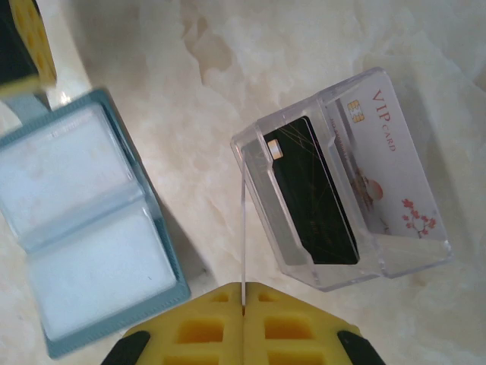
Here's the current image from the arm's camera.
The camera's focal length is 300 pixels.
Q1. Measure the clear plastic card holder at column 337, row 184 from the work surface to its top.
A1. 6.6 cm

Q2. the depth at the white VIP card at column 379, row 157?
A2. 15.4 cm

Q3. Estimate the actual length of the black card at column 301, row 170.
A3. 8.4 cm

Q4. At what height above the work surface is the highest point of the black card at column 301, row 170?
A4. 4.9 cm

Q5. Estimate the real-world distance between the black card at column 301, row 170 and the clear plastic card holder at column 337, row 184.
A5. 2.2 cm

